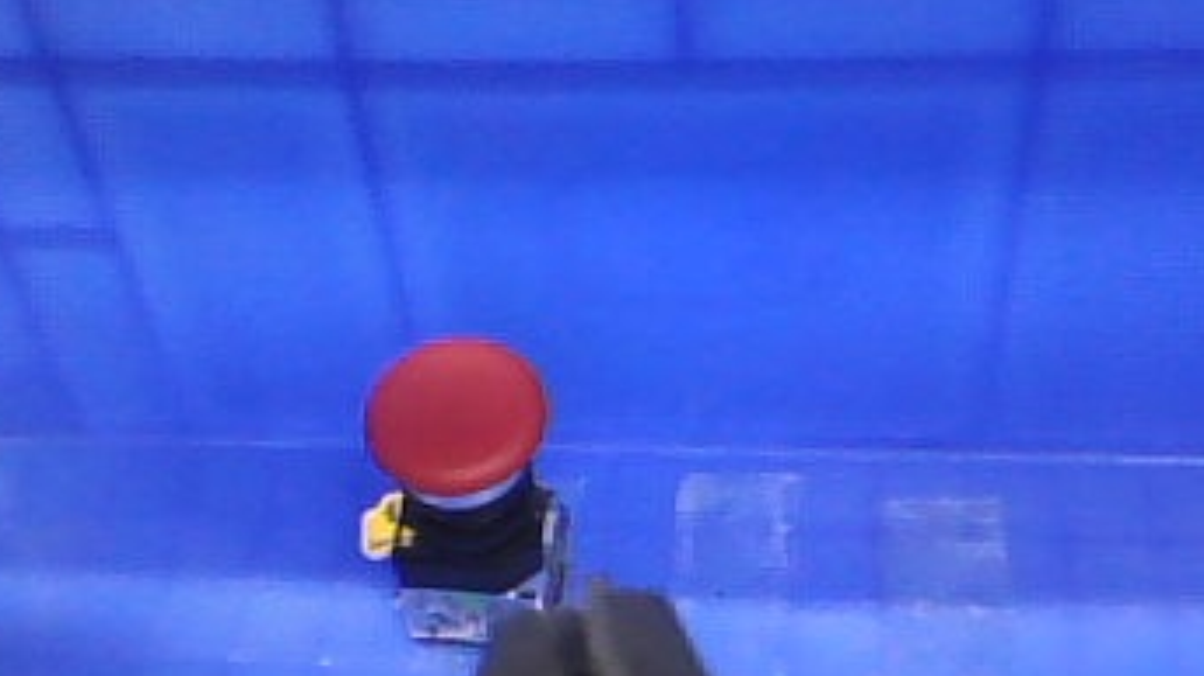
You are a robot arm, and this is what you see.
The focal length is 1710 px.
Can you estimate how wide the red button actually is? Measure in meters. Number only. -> 0.034
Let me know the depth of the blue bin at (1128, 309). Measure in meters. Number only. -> 0.364
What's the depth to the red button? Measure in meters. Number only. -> 0.338
